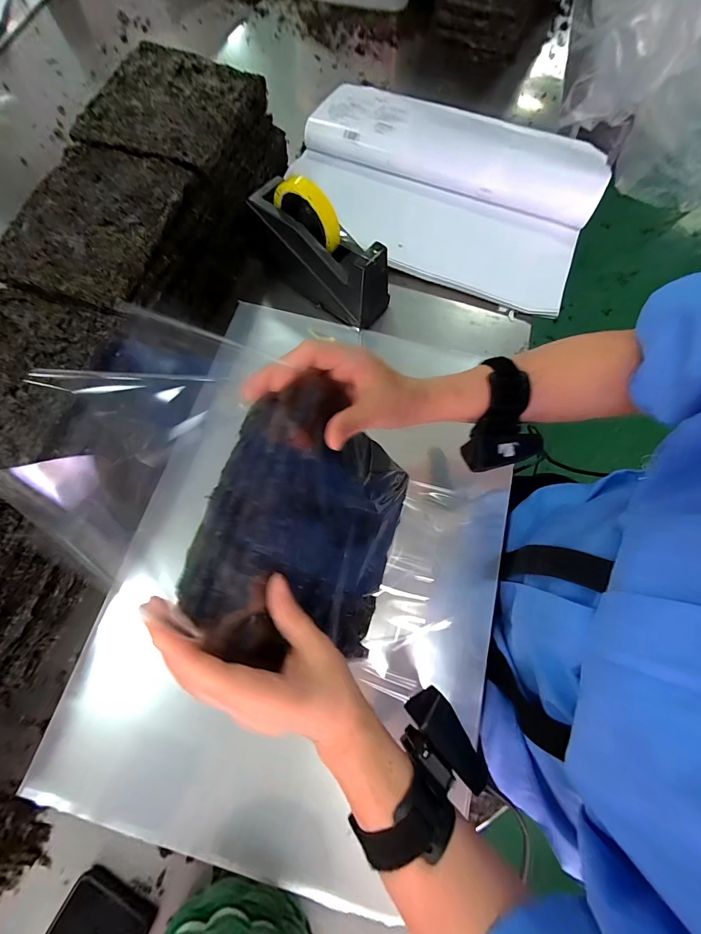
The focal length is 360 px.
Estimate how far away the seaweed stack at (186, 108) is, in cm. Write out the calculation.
Edges: (101, 87), (278, 131)
True span ≈ 25.8 cm
Span in the image = sqrt((278 - 101)^2 + (131 - 87)^2) = 182 px
Depth = focal length * true span / span in the image = 360 * 25.8 / 182 = 51.0 cm
